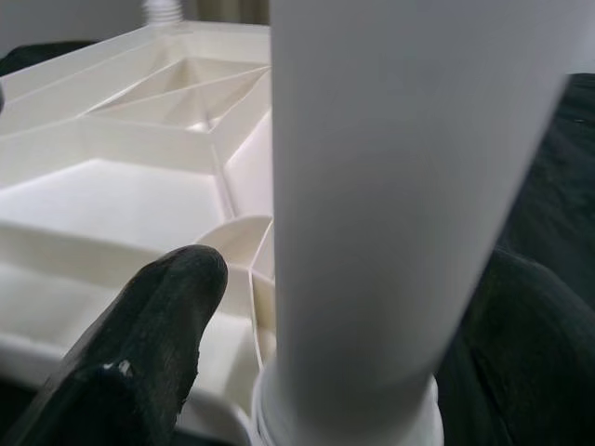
Say which is nearer to the lens: the point at (561, 243) or the point at (311, 405).
point at (311, 405)
Determine the distance from the point at (561, 243) to the point at (317, 327). Give it in metres. Number only.
0.194
Give me the range from the camera to the point at (478, 352). Give it in metres. Number only.
0.078
What is the depth value of the point at (475, 367)? Give it in metres. Number only.
0.096
Judging from the image, how far is the point at (311, 405) from the point at (478, 352)? Give it in metres. Number only.
0.036
Quick check: how far is the point at (548, 373) from the point at (475, 367)? Give it in metres. Number only.
0.034
